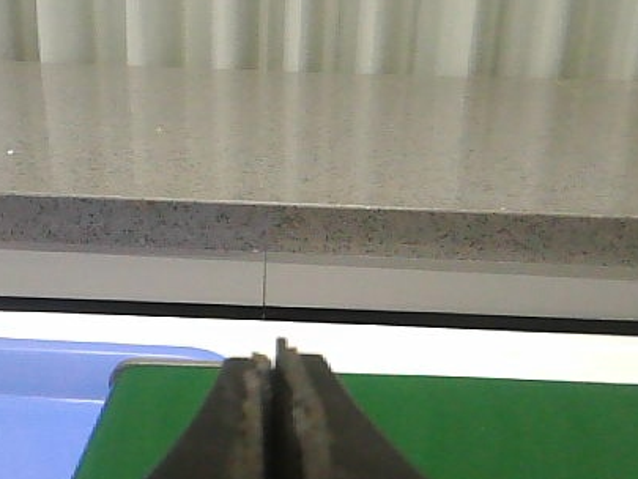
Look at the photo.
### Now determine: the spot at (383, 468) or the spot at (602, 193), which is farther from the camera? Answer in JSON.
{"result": "spot at (602, 193)"}

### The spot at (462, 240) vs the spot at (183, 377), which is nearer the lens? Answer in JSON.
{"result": "spot at (183, 377)"}

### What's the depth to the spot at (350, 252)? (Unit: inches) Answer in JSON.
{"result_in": 22.5}

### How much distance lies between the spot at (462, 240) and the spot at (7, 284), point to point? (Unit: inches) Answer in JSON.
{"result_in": 13.6}

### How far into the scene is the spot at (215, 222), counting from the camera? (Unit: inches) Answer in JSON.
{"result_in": 22.1}

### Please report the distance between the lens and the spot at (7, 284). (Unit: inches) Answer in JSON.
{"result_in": 23.0}

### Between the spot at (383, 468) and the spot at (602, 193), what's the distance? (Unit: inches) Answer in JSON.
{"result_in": 22.3}

